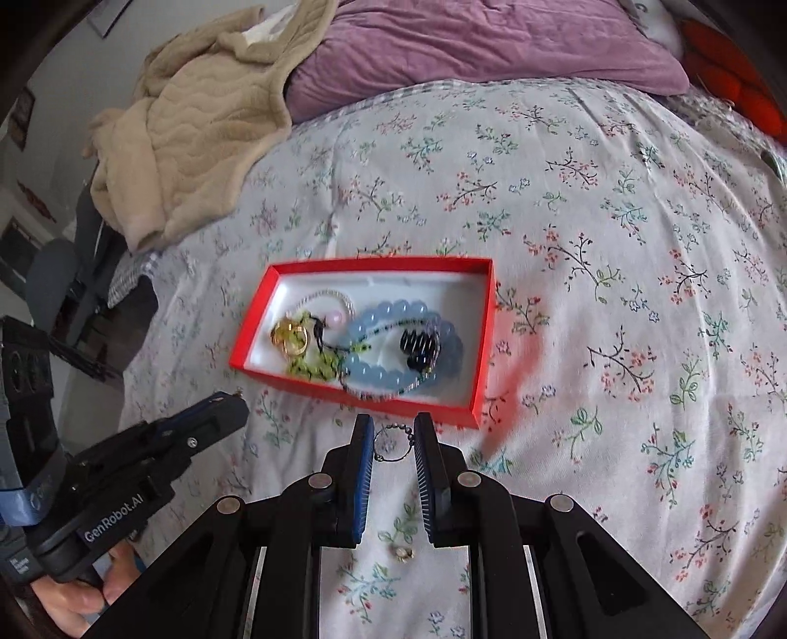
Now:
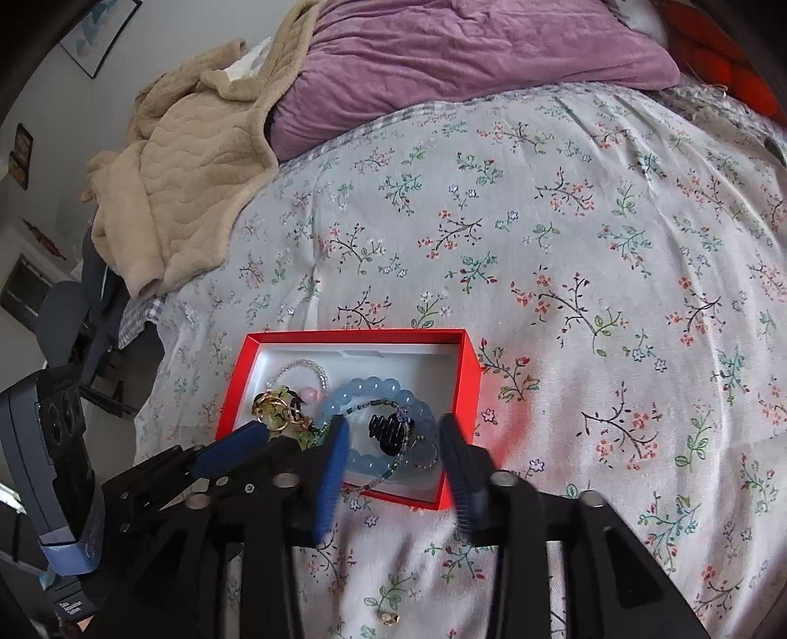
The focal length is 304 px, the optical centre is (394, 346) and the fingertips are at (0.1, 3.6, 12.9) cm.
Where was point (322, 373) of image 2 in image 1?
[347, 301]
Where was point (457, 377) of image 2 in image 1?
[484, 301]
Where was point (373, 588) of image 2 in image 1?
[387, 519]
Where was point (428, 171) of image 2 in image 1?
[449, 137]
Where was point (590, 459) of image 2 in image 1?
[595, 388]
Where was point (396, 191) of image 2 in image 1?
[417, 152]
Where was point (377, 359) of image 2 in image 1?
[404, 286]
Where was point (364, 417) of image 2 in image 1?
[392, 336]
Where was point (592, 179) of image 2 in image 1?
[597, 160]
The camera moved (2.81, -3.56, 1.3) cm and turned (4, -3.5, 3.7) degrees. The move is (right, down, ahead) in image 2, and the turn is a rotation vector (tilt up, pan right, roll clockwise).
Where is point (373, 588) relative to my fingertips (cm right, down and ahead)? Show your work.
Match in image 1: (387, 519)
Lens distortion: too large to triangulate
Depth ≈ 15.5 cm
Right of the camera ≈ -1.4 cm
Down from the camera ≈ 16.1 cm
From the fingertips = (right, down, depth) - fingertips = (-1.4, 16.1, 15.5) - (0.1, 3.6, 12.9) = (-1.5, 12.5, 2.6) cm
Would the fingertips close on that exact spot? no
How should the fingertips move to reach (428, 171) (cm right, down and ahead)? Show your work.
Match in image 1: (449, 137)
Lens distortion: too large to triangulate
Depth ≈ 27.0 cm
Right of the camera ≈ 3.4 cm
Down from the camera ≈ -17.7 cm
From the fingertips = (right, down, depth) - fingertips = (3.4, -17.7, 27.0) - (0.1, 3.6, 12.9) = (3.3, -21.3, 14.1) cm
Would the fingertips close on that exact spot? no
